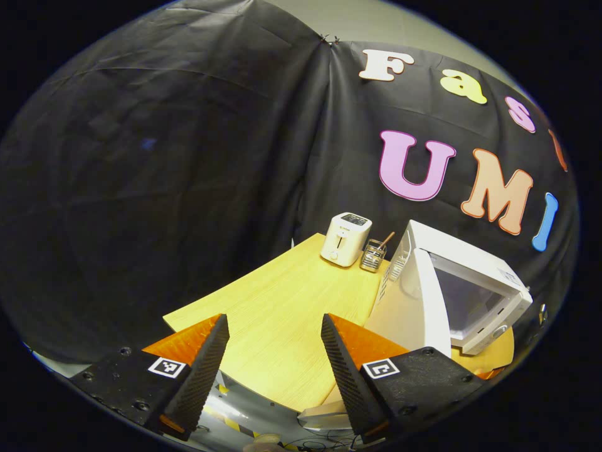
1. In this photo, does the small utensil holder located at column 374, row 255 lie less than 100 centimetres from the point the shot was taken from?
yes
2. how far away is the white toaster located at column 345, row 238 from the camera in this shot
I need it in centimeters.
~62.9 centimetres
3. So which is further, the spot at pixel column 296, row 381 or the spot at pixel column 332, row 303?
the spot at pixel column 332, row 303
